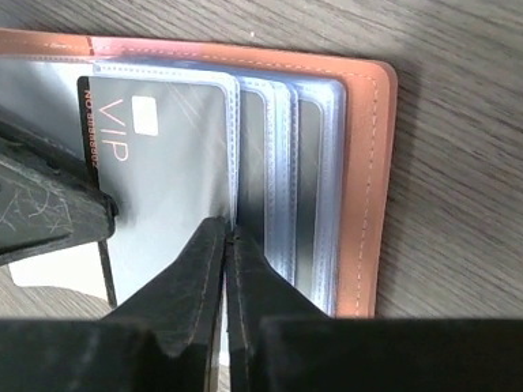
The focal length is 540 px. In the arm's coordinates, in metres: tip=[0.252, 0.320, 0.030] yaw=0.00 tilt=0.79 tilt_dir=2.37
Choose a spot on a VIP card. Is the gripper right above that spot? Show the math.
VIP card: at (157, 176)
Where the gripper would land: (256, 213)
Error right in the image ~ -0.024 m
Error up in the image ~ 0.011 m
Image right, in the arm's axes = (cos(yaw), sin(yaw)) = (cos(0.00), sin(0.00)) = (1.000, 0.000)
Image up, in the arm's axes = (-sin(yaw), cos(yaw)) = (0.000, 1.000)
Move = error right * image right + error up * image up = -0.024 * (1.000, 0.000) + 0.011 * (0.000, 1.000) = (-0.024, 0.011) m
Goal = tip + move = (0.252, 0.320) + (-0.024, 0.011) = (0.228, 0.331) m
Length of the move = sqrt((-0.024)**2 + 0.011**2) = 0.026 m
Lined up (within 0.02 m)? 0.026 >= 0.02, so no
